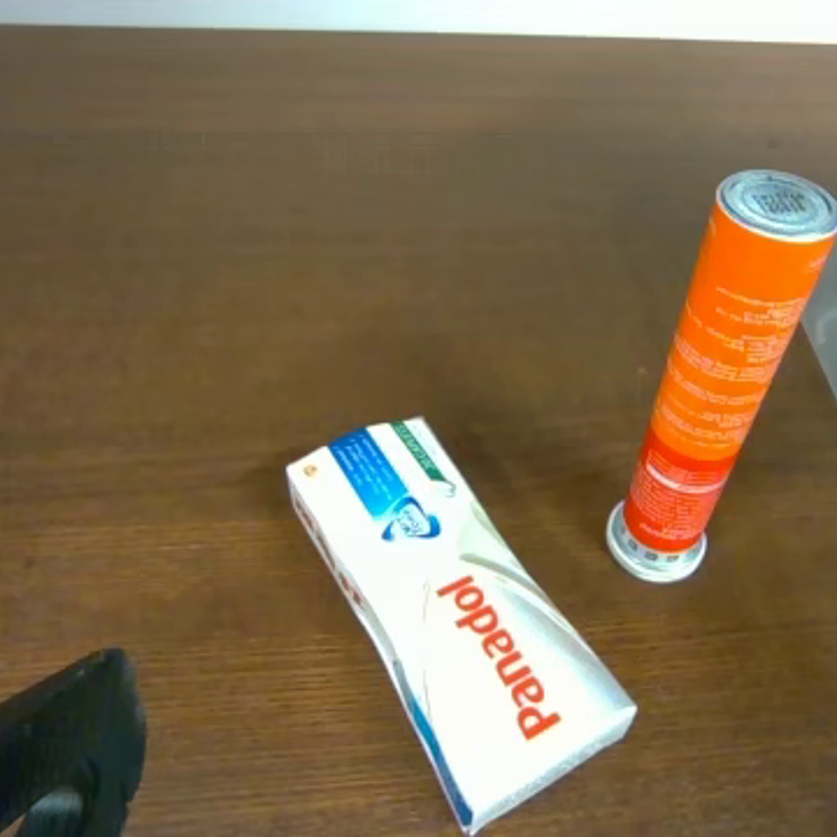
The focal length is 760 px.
Taking depth into account, the glossy white carton seen at (459, 626) and the upright orange tube seen at (726, 368) are 9.9 cm apart.
The span of the upright orange tube seen at (726, 368) from edge to edge is 2.6 cm.
The estimated depth of the upright orange tube seen at (726, 368) from the camera is 18.5 cm.
